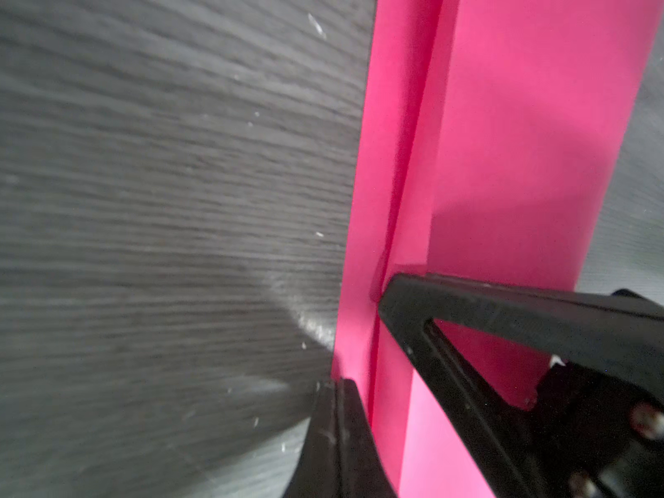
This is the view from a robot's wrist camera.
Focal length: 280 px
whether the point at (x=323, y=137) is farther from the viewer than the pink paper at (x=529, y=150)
No
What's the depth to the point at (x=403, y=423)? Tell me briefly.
Estimated at 96 mm.
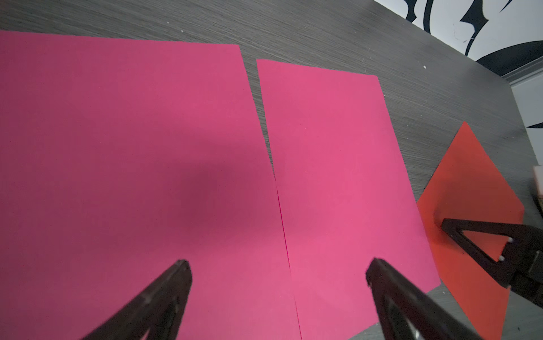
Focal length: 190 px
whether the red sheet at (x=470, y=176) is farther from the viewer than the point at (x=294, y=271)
Yes
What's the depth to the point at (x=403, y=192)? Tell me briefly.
Estimated at 268 mm.
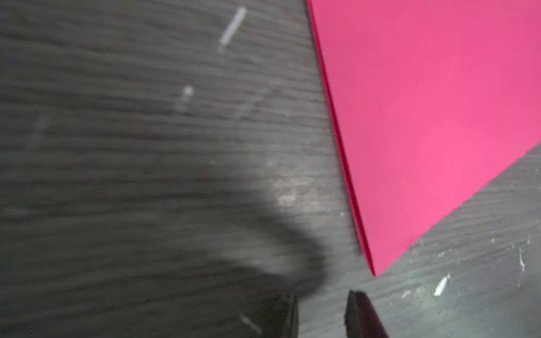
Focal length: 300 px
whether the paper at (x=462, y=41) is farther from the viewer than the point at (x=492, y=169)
No
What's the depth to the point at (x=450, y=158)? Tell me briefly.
Estimated at 107 mm.
